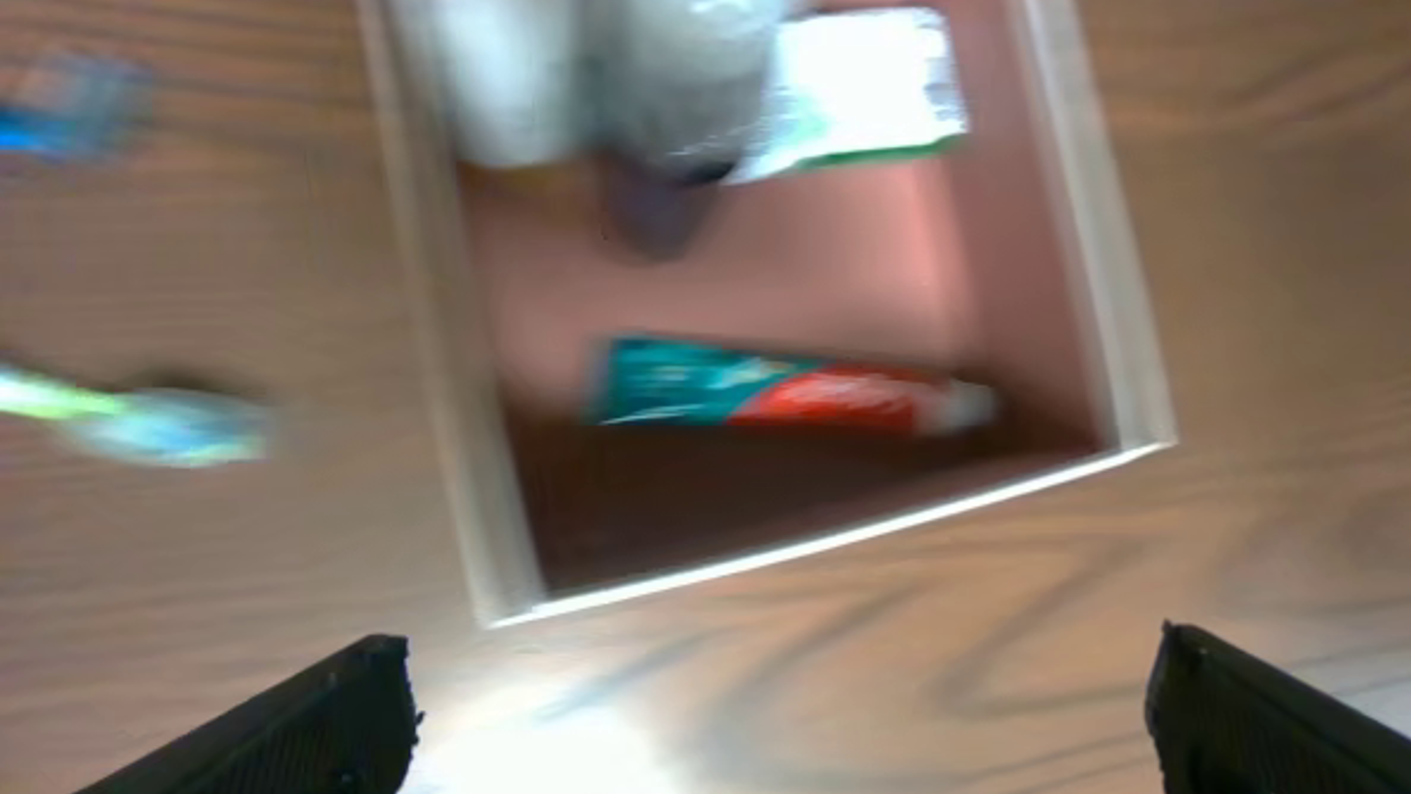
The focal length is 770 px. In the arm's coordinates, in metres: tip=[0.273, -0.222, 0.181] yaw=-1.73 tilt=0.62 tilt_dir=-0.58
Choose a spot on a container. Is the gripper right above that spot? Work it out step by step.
Container: pixel (946, 265)
Going straight down, the gripper lands at: (612, 544)
Offset right in the picture ≈ 0.131 m
Offset up in the picture ≈ 0.111 m
Picture right, in the arm's axes = (cos(yaw), sin(yaw)) = (cos(-1.73), sin(-1.73)) = (-0.159, -0.987)
Picture up, in the arm's axes = (-sin(yaw), cos(yaw)) = (0.987, -0.159)
Move = offset right · picture right + offset up · picture up = 0.131 · (-0.159, -0.987) + 0.111 · (0.987, -0.159) = (0.089, -0.147) m
Target = tip + move = (0.273, -0.222) + (0.089, -0.147) = (0.362, -0.369) m
Distance to move = √(0.089² + (-0.147)²) = 0.172 m
Lined up (within 0.02 m)? 0.172 ≥ 0.02, so no
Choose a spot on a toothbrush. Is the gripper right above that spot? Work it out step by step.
Toothbrush: pixel (172, 429)
Going straight down, the gripper lands at: (612, 544)
Offset right in the picture ≈ -0.140 m
Offset up in the picture ≈ 0.037 m
Picture right, in the arm's axes = (cos(yaw), sin(yaw)) = (cos(-1.73), sin(-1.73)) = (-0.159, -0.987)
Picture up, in the arm's axes = (-sin(yaw), cos(yaw)) = (0.987, -0.159)
Move = offset right · picture right + offset up · picture up = -0.140 · (-0.159, -0.987) + 0.037 · (0.987, -0.159) = (0.059, 0.132) m
Target = tip + move = (0.273, -0.222) + (0.059, 0.132) = (0.332, -0.090) m
Distance to move = √(0.059² + 0.132²) = 0.145 m
Lined up (within 0.02 m)? 0.145 ≥ 0.02, so no
